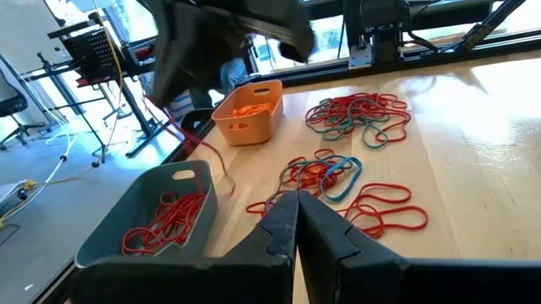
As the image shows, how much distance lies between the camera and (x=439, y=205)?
10.70 inches

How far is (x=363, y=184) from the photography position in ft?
1.06

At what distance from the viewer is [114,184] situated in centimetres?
219.9

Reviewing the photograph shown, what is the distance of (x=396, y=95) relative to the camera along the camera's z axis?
49.4 centimetres

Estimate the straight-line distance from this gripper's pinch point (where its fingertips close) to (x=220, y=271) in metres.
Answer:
0.08

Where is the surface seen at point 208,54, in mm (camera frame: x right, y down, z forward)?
(-50, -77, 211)

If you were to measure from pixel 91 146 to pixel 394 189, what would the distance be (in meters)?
3.49

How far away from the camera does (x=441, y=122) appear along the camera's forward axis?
0.39 m

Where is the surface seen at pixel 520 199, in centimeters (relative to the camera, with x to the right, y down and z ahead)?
(23.3, 4.2, 25.4)

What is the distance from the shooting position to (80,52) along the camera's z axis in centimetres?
203.9

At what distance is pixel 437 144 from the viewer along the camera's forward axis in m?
0.35

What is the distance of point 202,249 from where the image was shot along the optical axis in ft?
0.99

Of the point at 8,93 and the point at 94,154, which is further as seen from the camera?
the point at 8,93

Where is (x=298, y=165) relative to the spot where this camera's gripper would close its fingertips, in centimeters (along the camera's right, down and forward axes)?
(2.7, -0.3, 27.9)

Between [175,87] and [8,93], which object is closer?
[175,87]

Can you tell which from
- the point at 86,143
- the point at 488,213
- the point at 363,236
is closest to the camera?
the point at 363,236

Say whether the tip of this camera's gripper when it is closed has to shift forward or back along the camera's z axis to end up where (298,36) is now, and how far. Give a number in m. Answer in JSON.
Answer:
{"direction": "forward", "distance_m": 0.087}

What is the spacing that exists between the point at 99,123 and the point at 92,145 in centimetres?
54.9

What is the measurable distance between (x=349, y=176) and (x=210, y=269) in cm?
32.6

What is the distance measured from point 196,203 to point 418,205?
259 mm

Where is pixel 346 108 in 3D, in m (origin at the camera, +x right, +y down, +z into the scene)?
(0.128, -0.081, 0.478)

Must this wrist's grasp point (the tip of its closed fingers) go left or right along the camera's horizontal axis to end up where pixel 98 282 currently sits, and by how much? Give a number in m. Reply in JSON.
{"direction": "left", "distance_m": 0.031}

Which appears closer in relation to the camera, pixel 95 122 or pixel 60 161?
pixel 60 161

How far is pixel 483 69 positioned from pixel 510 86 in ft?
0.28

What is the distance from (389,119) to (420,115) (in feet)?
0.15

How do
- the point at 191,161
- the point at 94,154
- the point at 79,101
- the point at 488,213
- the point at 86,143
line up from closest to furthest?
the point at 488,213 < the point at 191,161 < the point at 94,154 < the point at 86,143 < the point at 79,101

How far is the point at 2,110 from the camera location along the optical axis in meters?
3.44
